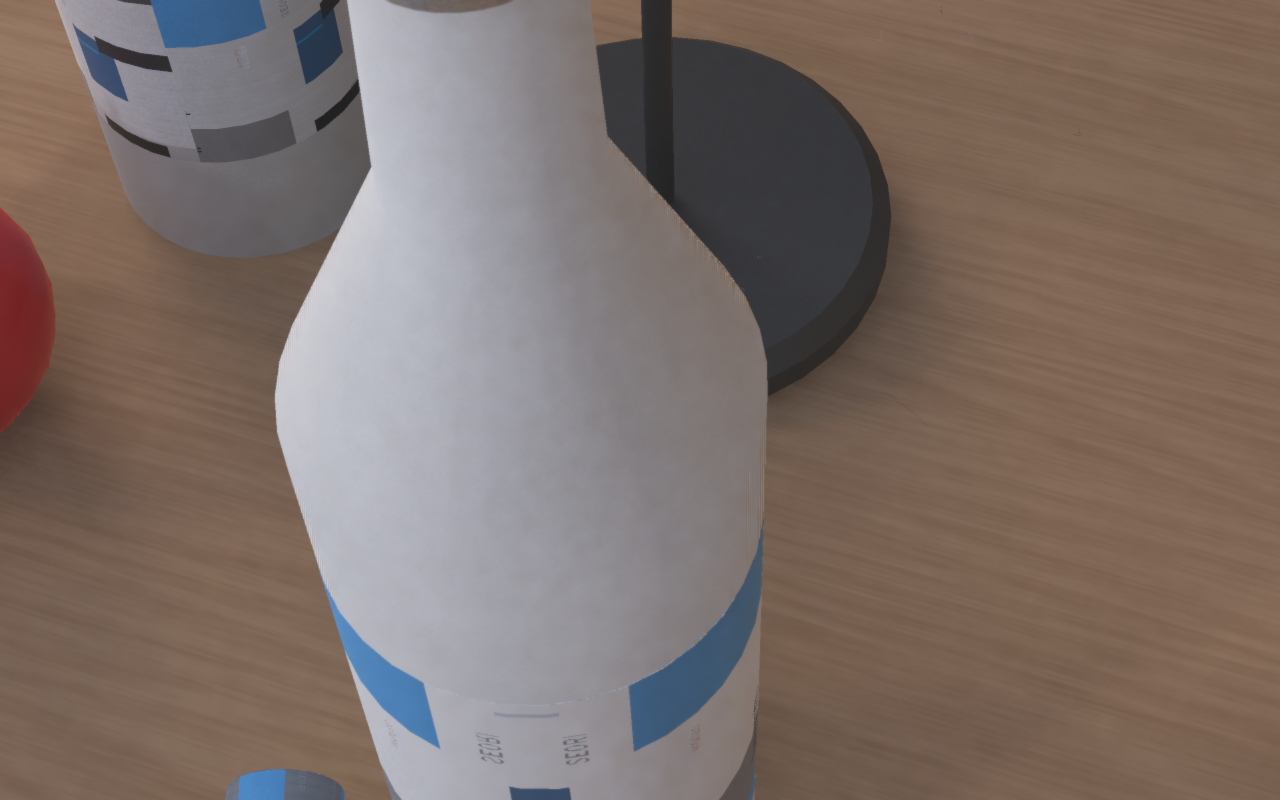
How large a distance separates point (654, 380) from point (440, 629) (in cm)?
5.4

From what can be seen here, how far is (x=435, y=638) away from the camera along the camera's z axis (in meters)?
0.337

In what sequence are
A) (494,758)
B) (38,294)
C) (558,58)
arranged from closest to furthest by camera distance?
(558,58) < (494,758) < (38,294)

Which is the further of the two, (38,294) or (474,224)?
(38,294)

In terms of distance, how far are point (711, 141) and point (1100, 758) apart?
0.622 ft

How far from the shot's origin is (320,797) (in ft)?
1.578

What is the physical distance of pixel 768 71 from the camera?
0.595 meters

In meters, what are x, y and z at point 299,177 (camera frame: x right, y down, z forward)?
(-0.087, -0.057, 0.569)

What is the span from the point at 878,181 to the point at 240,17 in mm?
170

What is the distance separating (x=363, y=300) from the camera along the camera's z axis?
30.4 centimetres

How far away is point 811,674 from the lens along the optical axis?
51.8cm

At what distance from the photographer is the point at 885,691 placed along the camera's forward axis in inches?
20.27

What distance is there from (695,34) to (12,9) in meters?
0.198

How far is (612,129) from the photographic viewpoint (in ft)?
1.922

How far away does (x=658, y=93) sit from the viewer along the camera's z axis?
0.533m

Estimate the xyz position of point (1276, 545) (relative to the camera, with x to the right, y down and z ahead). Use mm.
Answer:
(153, 35, 532)

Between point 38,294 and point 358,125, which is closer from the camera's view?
point 38,294

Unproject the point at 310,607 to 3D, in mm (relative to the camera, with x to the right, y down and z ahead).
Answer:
(-79, 50, 531)

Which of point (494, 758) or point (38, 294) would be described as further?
point (38, 294)

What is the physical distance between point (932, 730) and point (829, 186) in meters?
0.147

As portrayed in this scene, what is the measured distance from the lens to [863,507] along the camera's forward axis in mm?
542

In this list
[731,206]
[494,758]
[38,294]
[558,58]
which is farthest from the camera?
[731,206]

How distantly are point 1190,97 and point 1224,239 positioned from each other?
4.9 centimetres
